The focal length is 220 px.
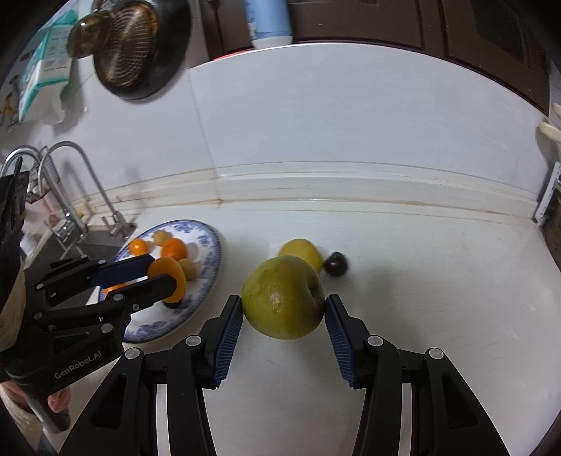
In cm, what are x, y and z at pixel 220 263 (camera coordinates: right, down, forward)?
(-7.6, 2.6, 25.4)

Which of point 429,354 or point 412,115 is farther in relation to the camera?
point 412,115

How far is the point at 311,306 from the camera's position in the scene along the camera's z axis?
107mm

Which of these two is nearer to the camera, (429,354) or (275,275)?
(429,354)

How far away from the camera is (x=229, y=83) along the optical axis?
242 mm

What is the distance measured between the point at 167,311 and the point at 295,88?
0.328m

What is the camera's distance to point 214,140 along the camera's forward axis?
1.030ft

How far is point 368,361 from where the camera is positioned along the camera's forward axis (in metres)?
0.070

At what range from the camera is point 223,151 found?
12.81 inches

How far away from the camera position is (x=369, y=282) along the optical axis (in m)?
0.227

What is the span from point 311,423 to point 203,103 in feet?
1.354

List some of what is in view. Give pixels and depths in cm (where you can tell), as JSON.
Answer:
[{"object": "dark pan", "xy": [140, 46]}, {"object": "large green pear", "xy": [283, 296], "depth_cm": 10.3}, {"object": "tap", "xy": [96, 179]}]

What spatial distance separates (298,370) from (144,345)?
175 millimetres

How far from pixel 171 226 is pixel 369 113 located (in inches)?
14.03

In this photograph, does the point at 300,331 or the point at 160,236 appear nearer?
the point at 300,331

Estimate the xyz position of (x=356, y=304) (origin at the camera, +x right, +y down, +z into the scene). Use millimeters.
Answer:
(75, 65, 209)

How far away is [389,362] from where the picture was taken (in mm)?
63

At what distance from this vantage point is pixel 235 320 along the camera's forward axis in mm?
105
